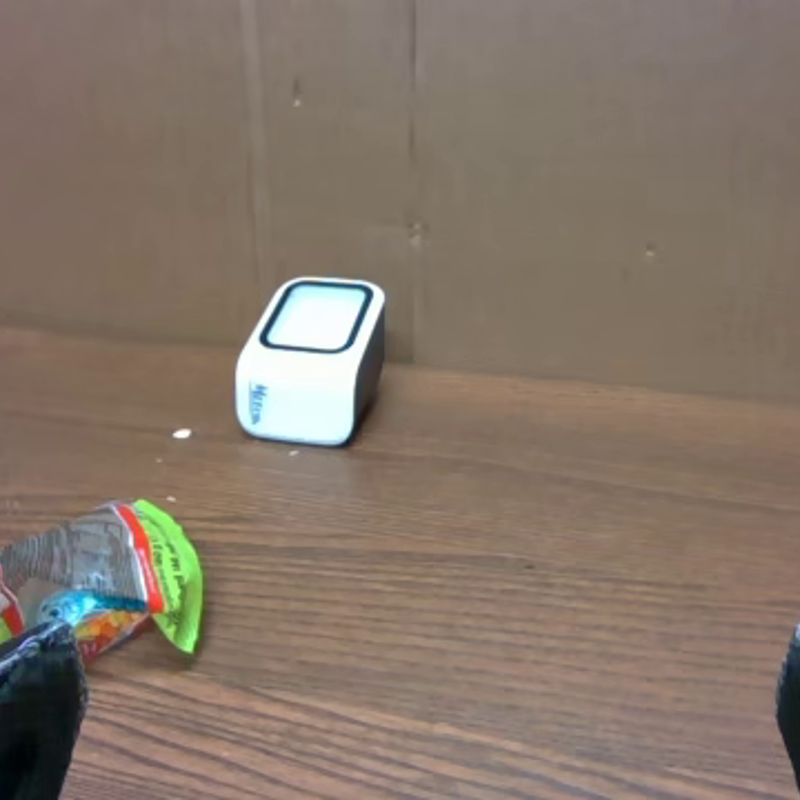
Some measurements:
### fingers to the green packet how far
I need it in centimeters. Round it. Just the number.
28

